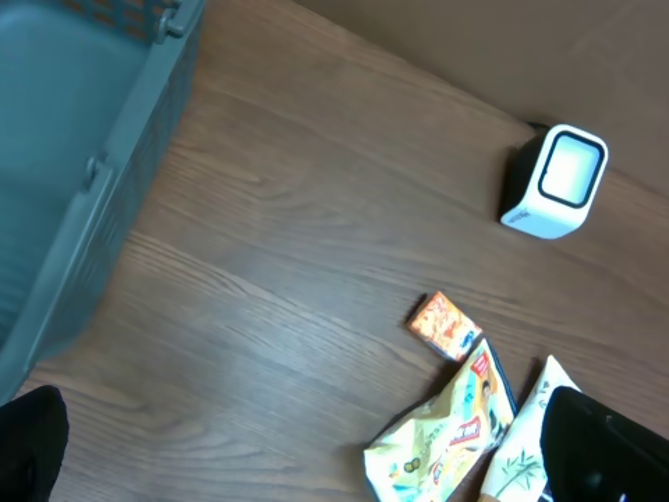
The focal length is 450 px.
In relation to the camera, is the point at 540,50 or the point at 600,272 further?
the point at 600,272

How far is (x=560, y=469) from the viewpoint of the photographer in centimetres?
8.6

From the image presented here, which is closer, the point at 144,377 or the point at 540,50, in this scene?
the point at 144,377

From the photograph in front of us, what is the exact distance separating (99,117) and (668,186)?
0.779m

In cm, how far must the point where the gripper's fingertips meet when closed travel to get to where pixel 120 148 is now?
19.5

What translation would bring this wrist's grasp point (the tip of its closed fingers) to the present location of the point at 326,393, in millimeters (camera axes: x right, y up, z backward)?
(-1, -128, -418)

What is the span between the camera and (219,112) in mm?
546

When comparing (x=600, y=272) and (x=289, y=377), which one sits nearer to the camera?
(x=289, y=377)

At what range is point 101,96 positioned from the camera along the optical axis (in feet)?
1.576

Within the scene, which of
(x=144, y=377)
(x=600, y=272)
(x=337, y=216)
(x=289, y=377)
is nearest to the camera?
(x=144, y=377)

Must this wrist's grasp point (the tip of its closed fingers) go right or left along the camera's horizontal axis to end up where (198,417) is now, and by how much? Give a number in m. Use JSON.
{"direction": "left", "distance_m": 0.135}

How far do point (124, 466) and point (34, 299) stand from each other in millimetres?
310

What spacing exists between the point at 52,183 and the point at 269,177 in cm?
23.8

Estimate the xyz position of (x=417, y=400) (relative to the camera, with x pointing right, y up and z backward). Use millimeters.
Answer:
(96, -177, -542)

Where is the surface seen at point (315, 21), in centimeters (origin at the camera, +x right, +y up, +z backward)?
(-2.7, 31.2, -61.4)

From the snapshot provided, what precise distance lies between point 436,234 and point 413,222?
35 mm

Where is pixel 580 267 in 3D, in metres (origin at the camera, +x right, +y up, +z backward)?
(0.337, -0.022, -0.652)

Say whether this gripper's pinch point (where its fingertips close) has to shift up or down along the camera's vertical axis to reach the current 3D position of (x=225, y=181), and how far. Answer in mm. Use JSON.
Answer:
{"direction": "up", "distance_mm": 116}

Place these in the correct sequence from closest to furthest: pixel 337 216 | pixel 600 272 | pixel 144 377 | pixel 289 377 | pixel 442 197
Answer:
pixel 144 377 < pixel 289 377 < pixel 337 216 < pixel 442 197 < pixel 600 272

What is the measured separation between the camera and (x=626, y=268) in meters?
0.675

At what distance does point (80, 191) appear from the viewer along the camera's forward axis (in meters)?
0.216

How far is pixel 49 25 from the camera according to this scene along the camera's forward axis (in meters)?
0.480

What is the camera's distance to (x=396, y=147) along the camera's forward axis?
1.995 feet

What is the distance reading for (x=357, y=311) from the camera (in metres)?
0.544

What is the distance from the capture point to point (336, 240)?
0.555 meters

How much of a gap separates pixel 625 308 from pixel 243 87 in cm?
59.9

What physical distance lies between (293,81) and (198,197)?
20.0cm
